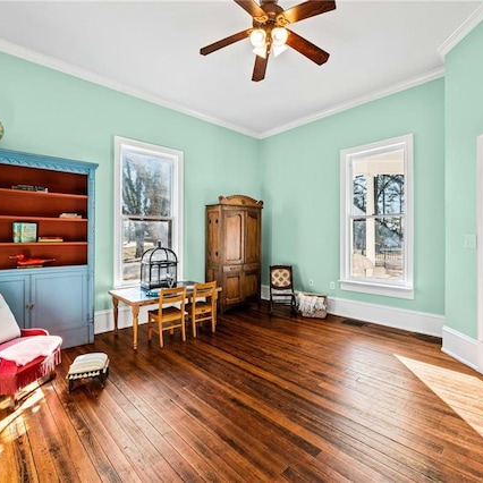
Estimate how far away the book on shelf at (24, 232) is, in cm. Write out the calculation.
Opposite edges: (12, 232), (37, 232)
Real size ≈ 27.2 cm
Size in pixels = 37 − 12 = 25 px
Focal length ≈ 300 px
Distance from the camera = focal length × real size ÷ size in pixels = 300 × 27.2 ÷ 25 = 326.4 cm
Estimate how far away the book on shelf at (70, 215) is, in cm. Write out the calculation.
Opposite edges: (59, 215), (82, 215)
Real size ≈ 26.2 cm
Size in pixels = 82 − 59 = 23 px
Distance from the camera = focal length × real size ÷ size in pixels = 300 × 26.2 ÷ 23 = 341.7 cm
